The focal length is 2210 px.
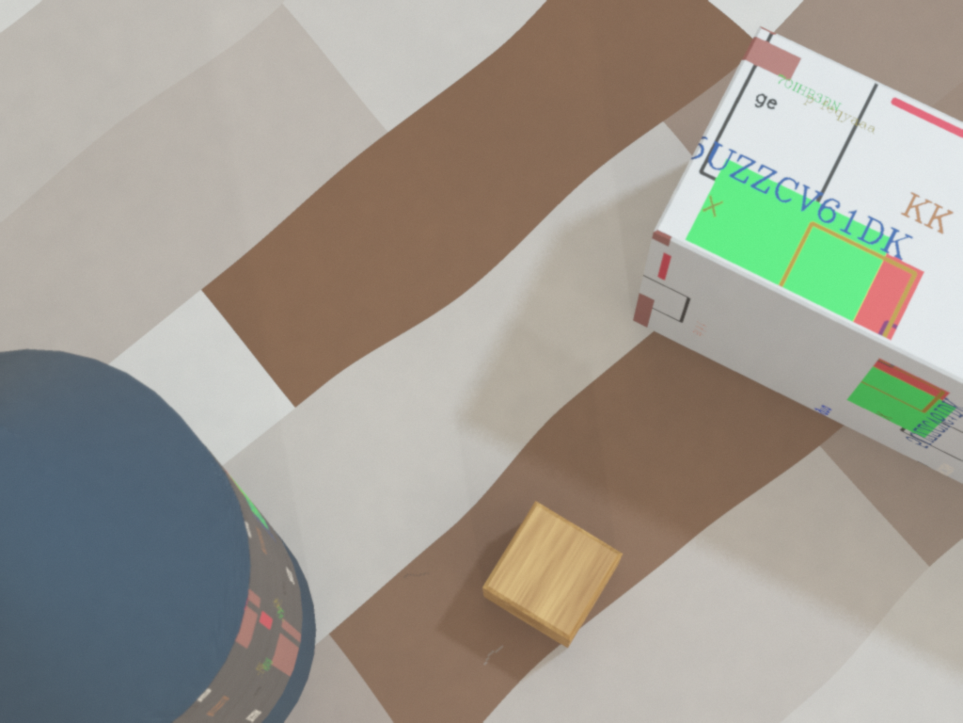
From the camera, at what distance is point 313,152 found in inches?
24.40

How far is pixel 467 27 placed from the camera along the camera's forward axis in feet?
2.056

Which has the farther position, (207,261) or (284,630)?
(207,261)

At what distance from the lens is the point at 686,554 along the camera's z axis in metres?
0.595

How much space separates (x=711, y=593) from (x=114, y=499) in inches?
9.89

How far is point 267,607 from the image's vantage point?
0.478m

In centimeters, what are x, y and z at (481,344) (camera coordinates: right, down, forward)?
(0.0, -0.5, 60.8)

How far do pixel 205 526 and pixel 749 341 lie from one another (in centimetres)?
20.5

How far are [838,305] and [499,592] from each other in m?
0.120

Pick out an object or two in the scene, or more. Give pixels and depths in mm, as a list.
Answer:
- cube (551, 574): 568 mm

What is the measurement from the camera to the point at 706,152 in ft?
1.705

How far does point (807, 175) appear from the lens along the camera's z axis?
0.518 meters

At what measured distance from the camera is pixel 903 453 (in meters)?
0.598

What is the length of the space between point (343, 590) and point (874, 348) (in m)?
0.163

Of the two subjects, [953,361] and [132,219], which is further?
[132,219]

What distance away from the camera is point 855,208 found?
20.33 inches

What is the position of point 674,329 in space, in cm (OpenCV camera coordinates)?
(5.2, -0.9, 59.4)

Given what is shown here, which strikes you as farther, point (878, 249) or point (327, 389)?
point (327, 389)
